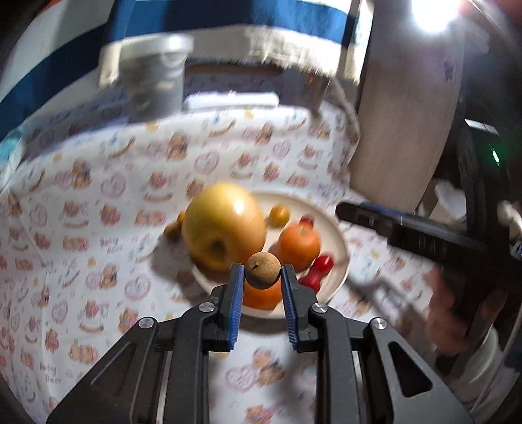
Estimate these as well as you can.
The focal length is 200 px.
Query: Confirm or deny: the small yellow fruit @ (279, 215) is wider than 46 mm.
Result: nope
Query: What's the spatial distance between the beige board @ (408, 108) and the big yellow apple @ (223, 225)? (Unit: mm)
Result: 378 mm
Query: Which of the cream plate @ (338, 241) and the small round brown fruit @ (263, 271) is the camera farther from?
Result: the cream plate
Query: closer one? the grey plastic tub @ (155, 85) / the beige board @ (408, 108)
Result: the grey plastic tub
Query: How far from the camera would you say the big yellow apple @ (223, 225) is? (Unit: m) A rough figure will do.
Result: 0.17 m
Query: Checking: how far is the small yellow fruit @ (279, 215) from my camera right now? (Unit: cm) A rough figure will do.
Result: 27 cm
